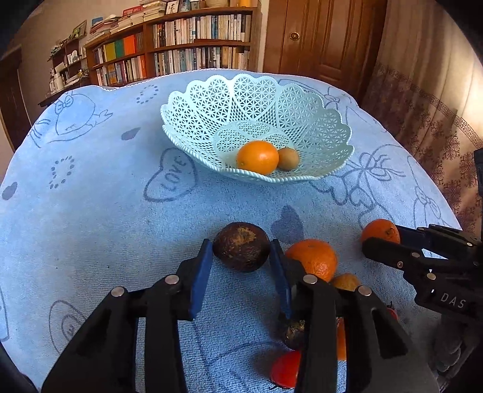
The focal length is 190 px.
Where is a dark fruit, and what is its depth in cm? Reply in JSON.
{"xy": [241, 246], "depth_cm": 11.9}
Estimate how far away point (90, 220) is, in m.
0.141
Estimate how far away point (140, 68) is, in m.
1.103
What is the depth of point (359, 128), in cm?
30.2
